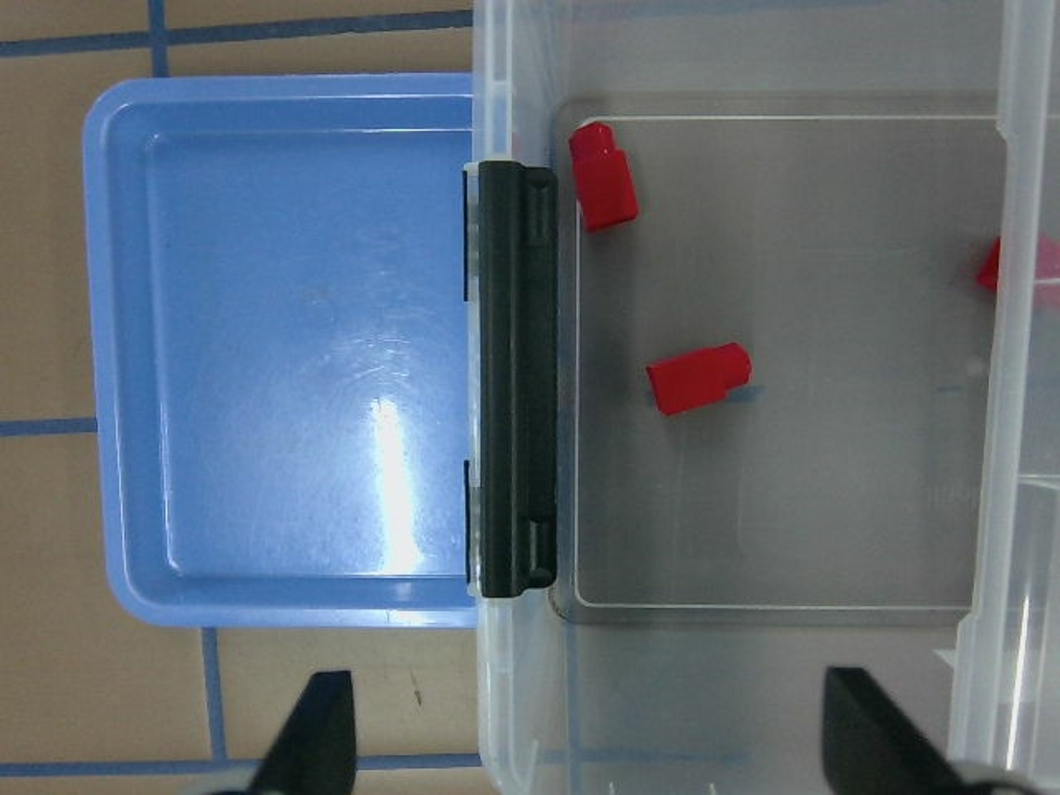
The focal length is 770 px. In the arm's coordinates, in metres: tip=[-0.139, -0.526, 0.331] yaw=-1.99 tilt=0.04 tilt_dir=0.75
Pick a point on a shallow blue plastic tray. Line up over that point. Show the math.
Shallow blue plastic tray: at (277, 239)
Going straight down, the gripper lands at: (572, 444)
Error right in the picture ~ -0.184 m
Error up in the picture ~ 0.132 m
Picture right, in the arm's axes = (cos(yaw), sin(yaw)) = (cos(-1.99), sin(-1.99)) = (-0.407, -0.913)
Picture up, in the arm's axes = (-sin(yaw), cos(yaw)) = (0.913, -0.407)
Move = error right * picture right + error up * picture up = -0.184 * (-0.407, -0.913) + 0.132 * (0.913, -0.407) = (0.195, 0.114) m
Target = tip + move = (-0.139, -0.526) + (0.195, 0.114) = (0.056, -0.412) m
Length of the move = sqrt(0.195**2 + 0.114**2) = 0.226 m
Lined up to begin with (within 0.02 m)? 0.226 >= 0.02, so no
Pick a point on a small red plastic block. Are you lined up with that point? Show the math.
Small red plastic block: at (693, 380)
Going straight down, the gripper lands at: (572, 444)
Error right in the picture ~ 0.071 m
Error up in the picture ~ 0.043 m
Picture right, in the arm's axes = (cos(yaw), sin(yaw)) = (cos(-1.99), sin(-1.99)) = (-0.407, -0.913)
Picture up, in the arm's axes = (-sin(yaw), cos(yaw)) = (0.913, -0.407)
Move = error right * picture right + error up * picture up = 0.071 * (-0.407, -0.913) + 0.043 * (0.913, -0.407) = (0.010, -0.082) m
Target = tip + move = (-0.139, -0.526) + (0.010, -0.082) = (-0.129, -0.608) m
Length of the move = sqrt(0.010**2 + (-0.082)**2) = 0.083 m
Lined up (within 0.02 m)? 0.083 >= 0.02, so no
